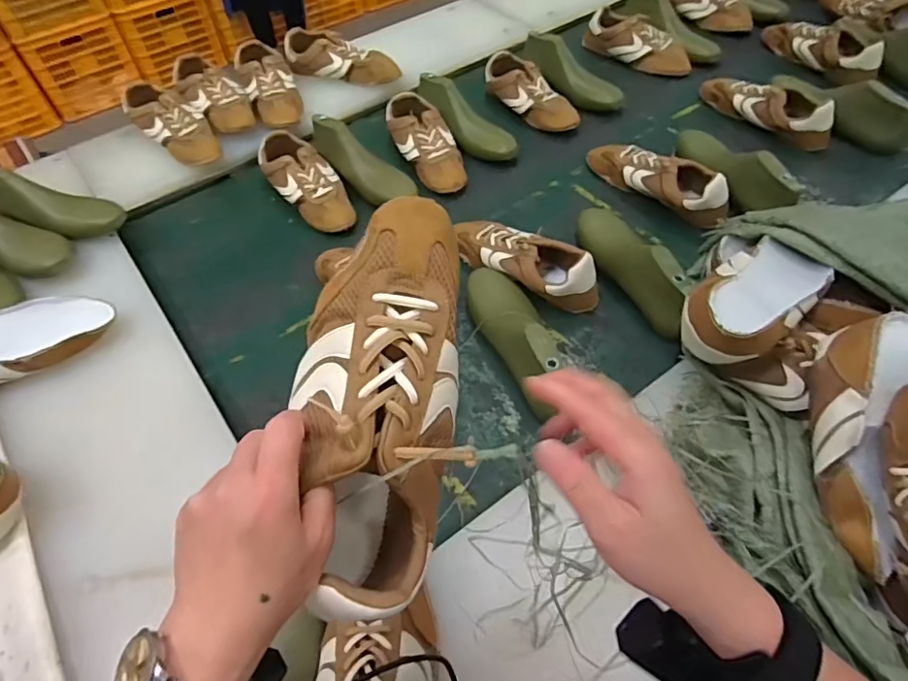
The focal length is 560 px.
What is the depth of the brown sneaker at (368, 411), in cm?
34.8
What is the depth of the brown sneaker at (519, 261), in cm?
87.0
